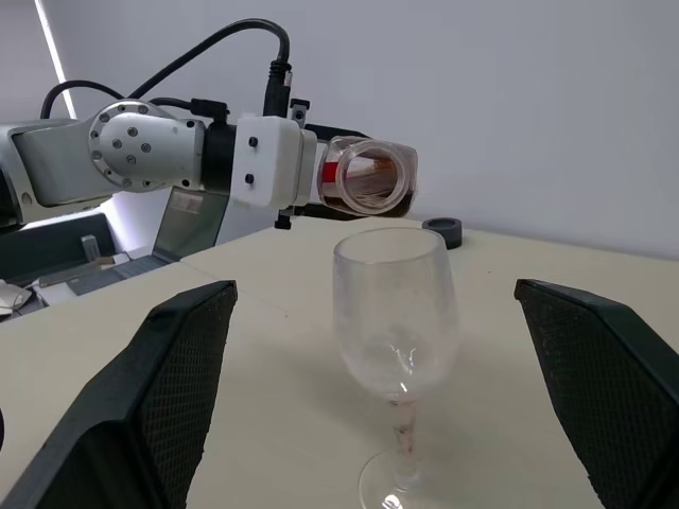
Q1. Which of point <642, 386> and point <208, 329> is at the front, depth-wise? Reply in plain English.
A1. Point <642, 386>.

Q2. Please tell me the depth of the little dark amber drink near <342, 200> as seen from the camera. Reply in plain English.
A2. Around 25.8 centimetres.

Q3. Find the distance between point <277, 311> and the little dark amber drink near <342, 200>. Reply in plain English.
A3. Looks like 31.1 centimetres.

Q4. What's the front-to-back distance from point <289, 158> to point <277, 311>, relative to the camera? Reply in plain English.
A4. The gap is 29.9 centimetres.

Q5. Say the depth of point <255, 312>. Reply in plain English.
A5. Estimated at 54.5 centimetres.

Q6. I need the actual distance from point <642, 386> to point <129, 148>, not the on-screen one. Reply in plain English.
A6. They're about 28.2 centimetres apart.

